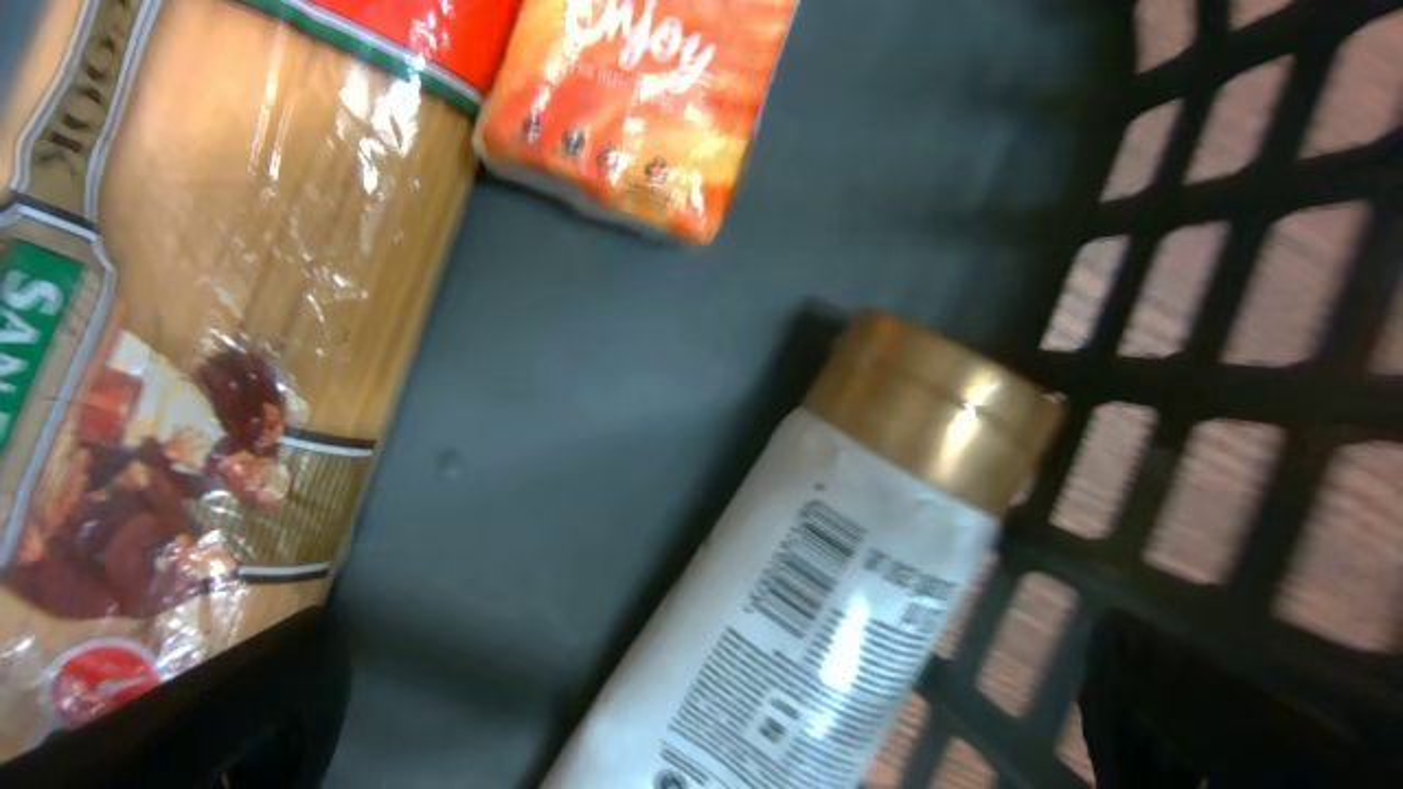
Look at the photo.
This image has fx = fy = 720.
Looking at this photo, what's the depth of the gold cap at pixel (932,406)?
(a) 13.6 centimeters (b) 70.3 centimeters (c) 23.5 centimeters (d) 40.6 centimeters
a

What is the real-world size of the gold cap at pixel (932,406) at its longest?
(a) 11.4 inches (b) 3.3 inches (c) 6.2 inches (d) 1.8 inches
d

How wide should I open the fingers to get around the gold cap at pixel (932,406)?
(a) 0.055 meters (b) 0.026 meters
b

